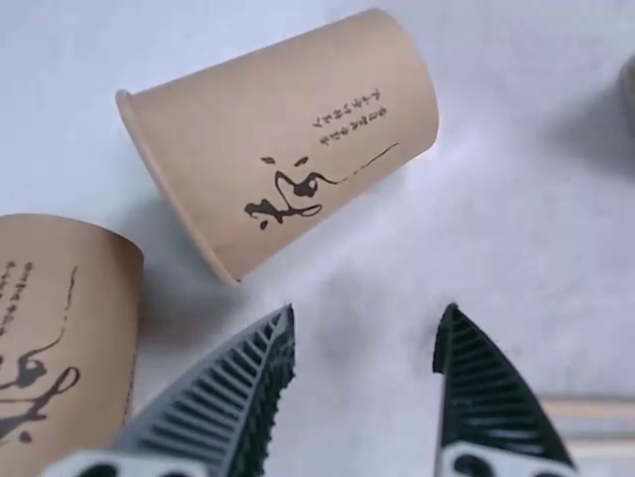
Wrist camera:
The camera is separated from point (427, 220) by 6.6 inches.
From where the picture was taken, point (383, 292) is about 6.4 inches away.
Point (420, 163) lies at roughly 6.8 inches from the camera.
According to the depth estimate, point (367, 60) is 5.1 inches from the camera.
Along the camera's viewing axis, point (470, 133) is 6.7 inches out.
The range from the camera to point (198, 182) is 4.5 inches.
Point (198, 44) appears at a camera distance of 8.6 inches.
